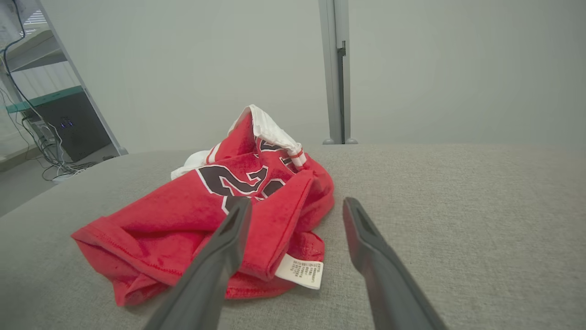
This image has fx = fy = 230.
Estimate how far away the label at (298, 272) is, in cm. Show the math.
Actual size ≈ 1.6 cm
Edge pixels: (296, 283), (302, 260)
Apparent size = √((302 − 296)² + (283 − 260)²) = 24 px
Depth = focal length × actual size / apparent size = 230 × 1.6 / 24 = 15.3 cm
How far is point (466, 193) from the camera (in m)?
0.227
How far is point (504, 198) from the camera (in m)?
0.212
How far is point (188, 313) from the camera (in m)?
0.055
